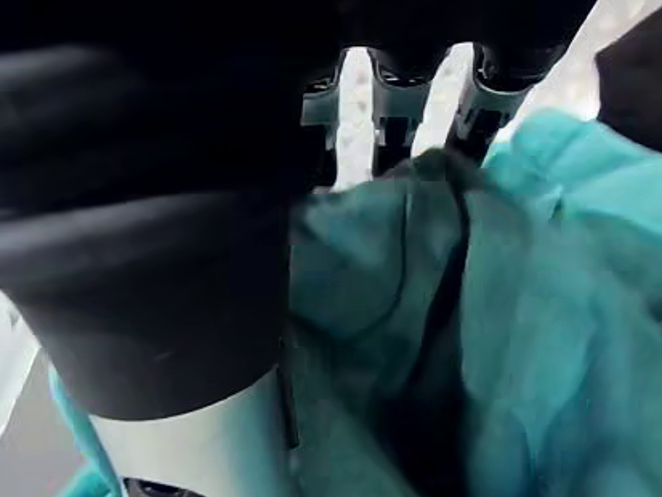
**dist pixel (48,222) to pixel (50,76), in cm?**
1.3cm

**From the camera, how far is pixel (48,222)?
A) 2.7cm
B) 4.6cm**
B

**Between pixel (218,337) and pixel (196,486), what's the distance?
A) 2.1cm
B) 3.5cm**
A

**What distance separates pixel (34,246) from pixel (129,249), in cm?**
0.9cm

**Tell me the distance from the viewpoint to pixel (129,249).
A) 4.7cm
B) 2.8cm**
A

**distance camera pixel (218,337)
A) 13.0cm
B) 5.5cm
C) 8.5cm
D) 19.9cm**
B

